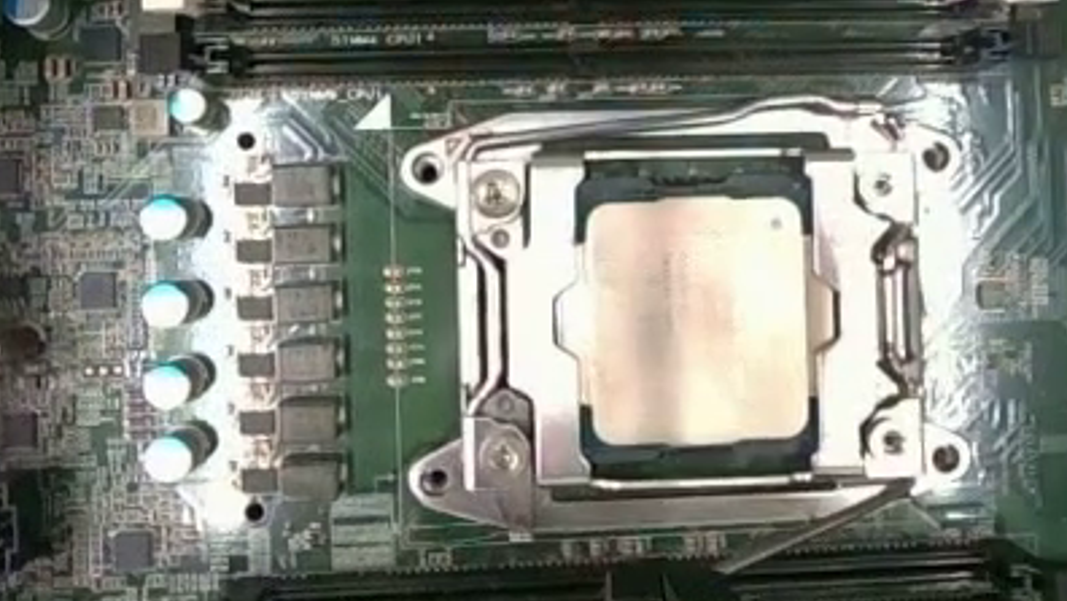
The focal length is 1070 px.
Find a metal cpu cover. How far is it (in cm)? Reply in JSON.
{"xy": [688, 284], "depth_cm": 18.8}
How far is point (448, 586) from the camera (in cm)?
19.0
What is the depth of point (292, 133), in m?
0.192
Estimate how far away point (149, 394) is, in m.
0.181
